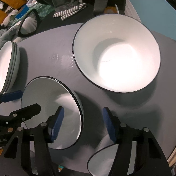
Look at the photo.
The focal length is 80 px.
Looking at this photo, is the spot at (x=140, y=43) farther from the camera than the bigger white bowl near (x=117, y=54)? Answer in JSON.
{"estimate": false}
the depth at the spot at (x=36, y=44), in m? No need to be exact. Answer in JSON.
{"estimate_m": 0.17}
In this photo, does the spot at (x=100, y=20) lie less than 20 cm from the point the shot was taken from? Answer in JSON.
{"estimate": true}
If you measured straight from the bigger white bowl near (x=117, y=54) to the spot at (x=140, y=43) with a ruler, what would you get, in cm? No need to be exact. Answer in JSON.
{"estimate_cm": 5}
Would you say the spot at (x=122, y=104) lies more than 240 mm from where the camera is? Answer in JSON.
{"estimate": false}
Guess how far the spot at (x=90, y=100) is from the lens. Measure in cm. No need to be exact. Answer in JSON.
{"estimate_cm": 14}
